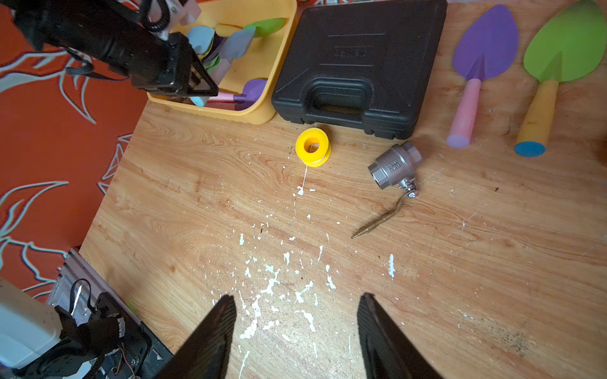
From the camera's view, which of left or right makes the statement 'the handle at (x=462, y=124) lies to the ___ of the yellow tape roll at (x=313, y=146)' true? -> right
Suppose a half-photo thumbnail must exclude the purple shovel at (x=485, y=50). Which half, left or right, should it show? -> left
To touch the purple shovel and then the yellow tape roll, should the gripper travel to the left or right? -> left
When handing tools across in bottom-to-top image order, which of the purple shovel or the yellow tape roll passes over last? -> the purple shovel
If y grows downward from the top of the photo, does the yellow tape roll have a smaller y than the purple shovel? -> no
